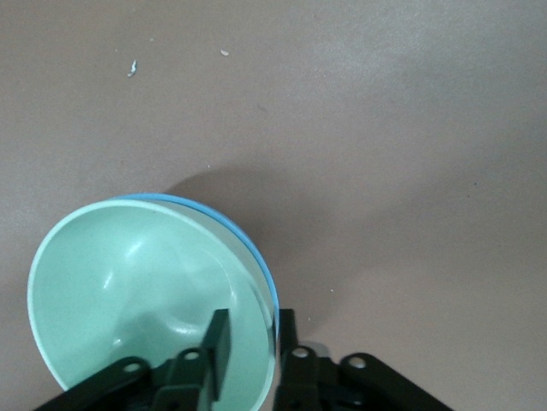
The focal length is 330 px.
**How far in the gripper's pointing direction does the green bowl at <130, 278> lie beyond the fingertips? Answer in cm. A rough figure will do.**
3 cm.

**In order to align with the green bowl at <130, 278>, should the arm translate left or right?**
Left.

